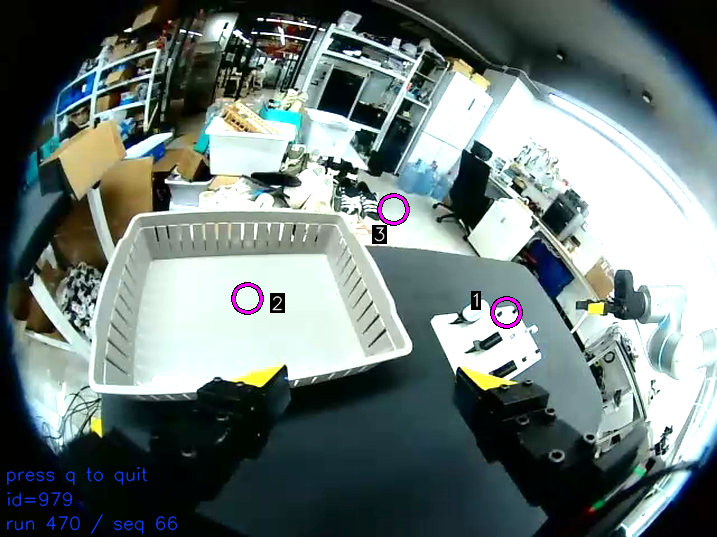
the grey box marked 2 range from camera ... 0.29 m
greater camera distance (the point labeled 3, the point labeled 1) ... the point labeled 3
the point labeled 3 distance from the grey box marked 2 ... 2.37 m
